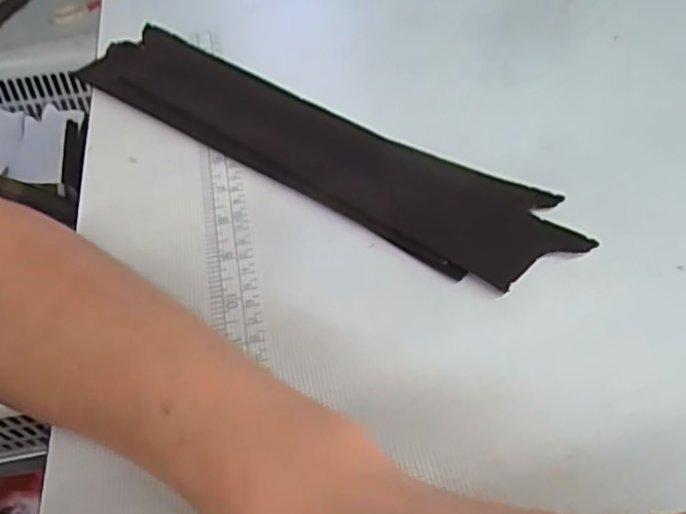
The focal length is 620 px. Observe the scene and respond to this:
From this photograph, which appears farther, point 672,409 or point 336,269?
point 336,269

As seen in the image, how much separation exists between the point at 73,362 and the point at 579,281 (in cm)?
21.0

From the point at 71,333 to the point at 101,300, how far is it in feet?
0.057

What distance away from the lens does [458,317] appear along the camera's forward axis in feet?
0.871

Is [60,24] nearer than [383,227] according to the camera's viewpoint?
No

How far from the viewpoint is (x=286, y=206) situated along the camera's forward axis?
0.315 meters

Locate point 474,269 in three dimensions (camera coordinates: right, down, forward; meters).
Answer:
(0.060, 0.006, 0.286)

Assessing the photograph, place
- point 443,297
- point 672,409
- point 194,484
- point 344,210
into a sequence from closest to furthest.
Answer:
point 194,484, point 672,409, point 443,297, point 344,210

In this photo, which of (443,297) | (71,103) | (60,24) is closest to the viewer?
(443,297)

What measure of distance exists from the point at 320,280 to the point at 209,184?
0.098m

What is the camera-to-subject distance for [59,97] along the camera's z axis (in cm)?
69.6

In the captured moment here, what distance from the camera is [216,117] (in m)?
0.348

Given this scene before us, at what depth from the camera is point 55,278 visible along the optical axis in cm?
22.4

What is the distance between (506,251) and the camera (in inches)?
11.38

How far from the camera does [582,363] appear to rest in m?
0.249

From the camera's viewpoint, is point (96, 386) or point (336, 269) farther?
point (336, 269)

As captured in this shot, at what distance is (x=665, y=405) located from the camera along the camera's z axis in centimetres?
23.6

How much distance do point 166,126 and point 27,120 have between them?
1.265 ft

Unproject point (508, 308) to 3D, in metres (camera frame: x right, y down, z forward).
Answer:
(0.071, 0.022, 0.269)

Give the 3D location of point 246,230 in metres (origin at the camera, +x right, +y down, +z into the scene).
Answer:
(-0.048, -0.013, 0.311)

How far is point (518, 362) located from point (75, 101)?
24.83 inches

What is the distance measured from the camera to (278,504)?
6.75 inches
